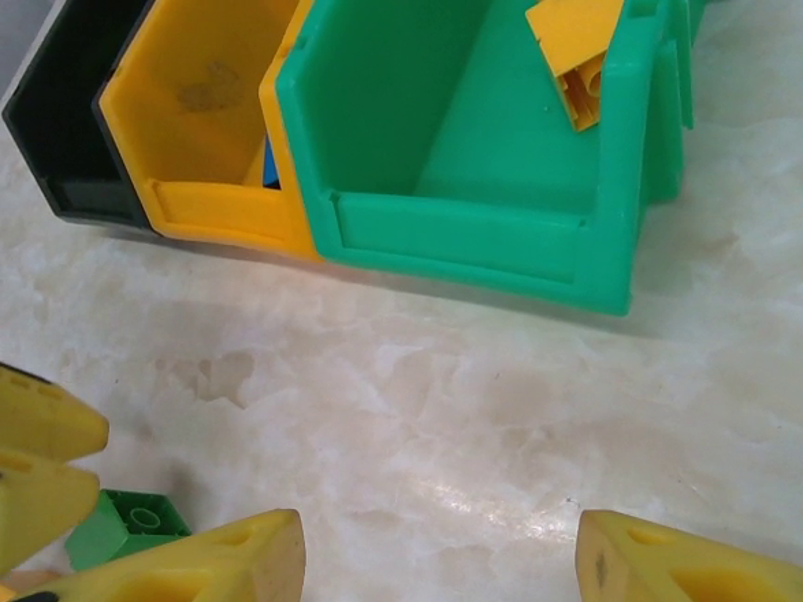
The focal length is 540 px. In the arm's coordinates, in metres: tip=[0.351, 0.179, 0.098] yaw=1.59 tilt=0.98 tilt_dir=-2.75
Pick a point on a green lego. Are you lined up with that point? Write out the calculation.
Green lego: pixel (132, 527)
Spot straight below the gripper: (574, 555)
Error right in the image ≈ -0.179 m
Error up in the image ≈ 0.014 m
Image right, in the arm's axes = (cos(yaw), sin(yaw)) = (cos(1.59), sin(1.59)) = (-0.019, 1.000)
Image up, in the arm's axes = (-sin(yaw), cos(yaw)) = (-1.000, -0.019)
Move = error right × image right + error up × image up = -0.179 × (-0.019, 1.000) + 0.014 × (-1.000, -0.019) = (-0.011, -0.179) m
Target = tip + move = (0.351, 0.179) + (-0.011, -0.179) = (0.340, 0.000) m
Distance to move = √((-0.011)² + (-0.179)²) = 0.179 m
Lined up (within 0.02 m)? 0.179 ≥ 0.02, so no
